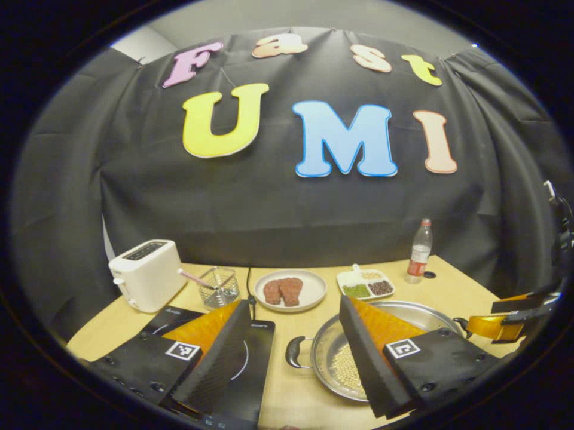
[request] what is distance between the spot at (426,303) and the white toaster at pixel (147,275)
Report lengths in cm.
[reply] 77.1 cm
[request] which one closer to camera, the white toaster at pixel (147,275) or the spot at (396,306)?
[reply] The spot at (396,306)
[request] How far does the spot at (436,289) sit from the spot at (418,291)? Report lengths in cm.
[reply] 6.9 cm
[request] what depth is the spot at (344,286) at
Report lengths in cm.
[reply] 51.8 cm
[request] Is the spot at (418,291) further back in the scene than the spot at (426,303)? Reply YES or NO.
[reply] YES
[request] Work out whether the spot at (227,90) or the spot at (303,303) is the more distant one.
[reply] The spot at (227,90)
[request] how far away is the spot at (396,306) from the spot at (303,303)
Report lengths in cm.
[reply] 25.3 cm
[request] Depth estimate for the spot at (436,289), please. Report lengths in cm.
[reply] 41.6 cm
